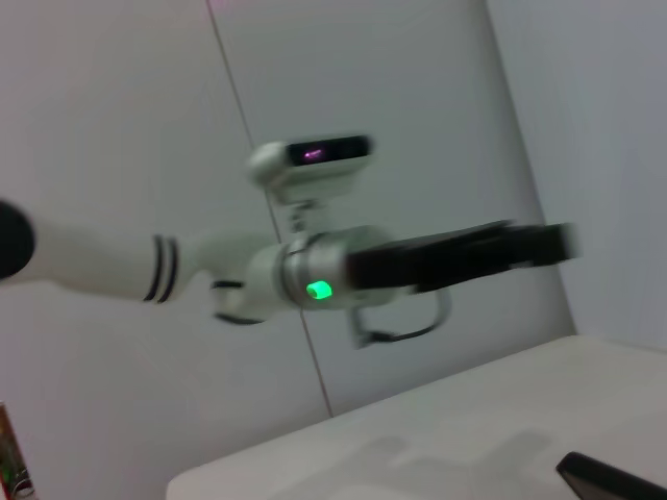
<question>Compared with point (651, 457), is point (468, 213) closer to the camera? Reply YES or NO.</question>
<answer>NO</answer>
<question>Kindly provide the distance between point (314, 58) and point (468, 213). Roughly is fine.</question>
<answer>The vector from point (314, 58) to point (468, 213) has a length of 29 centimeters.</answer>
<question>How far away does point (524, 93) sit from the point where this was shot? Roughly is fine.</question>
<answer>The camera is separated from point (524, 93) by 83 centimeters.</answer>
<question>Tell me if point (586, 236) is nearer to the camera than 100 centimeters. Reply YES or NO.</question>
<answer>YES</answer>
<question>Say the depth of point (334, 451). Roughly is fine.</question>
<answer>Looking through the camera, point (334, 451) is about 72 centimeters away.</answer>
